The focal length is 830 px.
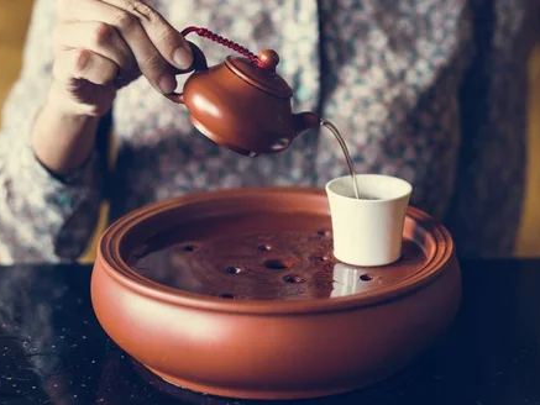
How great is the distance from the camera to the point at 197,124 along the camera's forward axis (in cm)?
59

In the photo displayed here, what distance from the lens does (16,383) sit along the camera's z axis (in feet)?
1.87

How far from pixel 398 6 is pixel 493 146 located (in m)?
0.23

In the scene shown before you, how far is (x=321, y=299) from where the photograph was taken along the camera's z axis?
1.66 ft

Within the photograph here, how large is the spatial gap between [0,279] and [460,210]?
1.93 feet

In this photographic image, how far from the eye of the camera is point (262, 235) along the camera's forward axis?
0.69 m

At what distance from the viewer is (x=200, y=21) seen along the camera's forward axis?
35.4 inches

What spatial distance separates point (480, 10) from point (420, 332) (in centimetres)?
58

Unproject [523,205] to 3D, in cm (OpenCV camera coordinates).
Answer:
(34, 0, 112)

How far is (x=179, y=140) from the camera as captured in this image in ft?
2.99

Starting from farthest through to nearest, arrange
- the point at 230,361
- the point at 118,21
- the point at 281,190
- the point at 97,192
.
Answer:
the point at 97,192 > the point at 281,190 > the point at 118,21 > the point at 230,361

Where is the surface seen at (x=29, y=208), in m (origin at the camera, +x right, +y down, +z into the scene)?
(-0.26, 0.01, 0.90)

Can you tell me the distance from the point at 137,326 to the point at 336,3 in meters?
0.51

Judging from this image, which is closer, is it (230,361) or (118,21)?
(230,361)

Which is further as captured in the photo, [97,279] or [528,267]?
[528,267]

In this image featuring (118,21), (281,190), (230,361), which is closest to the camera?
(230,361)

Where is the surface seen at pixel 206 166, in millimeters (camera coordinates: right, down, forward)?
(-70, -41, 919)

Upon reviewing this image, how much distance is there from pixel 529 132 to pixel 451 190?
307 millimetres

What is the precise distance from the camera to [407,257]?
0.64 metres

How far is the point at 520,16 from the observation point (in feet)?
3.32

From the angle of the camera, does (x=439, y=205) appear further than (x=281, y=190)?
Yes

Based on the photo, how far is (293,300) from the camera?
1.69ft

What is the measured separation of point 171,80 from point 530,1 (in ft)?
2.35
